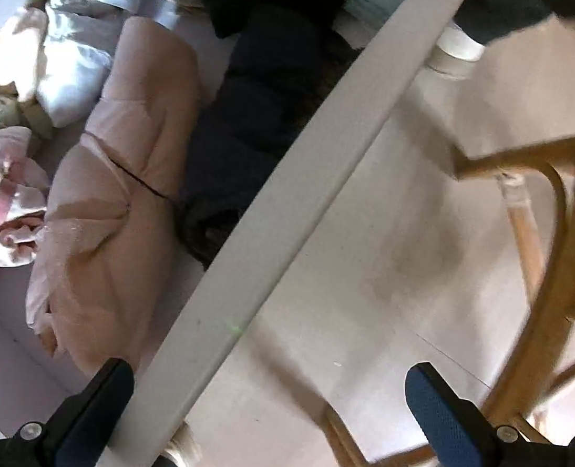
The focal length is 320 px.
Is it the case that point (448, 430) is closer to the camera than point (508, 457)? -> Nope.
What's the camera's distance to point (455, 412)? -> Approximately 7.0 centimetres.
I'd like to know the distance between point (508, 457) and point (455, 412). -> Approximately 2.3 centimetres.
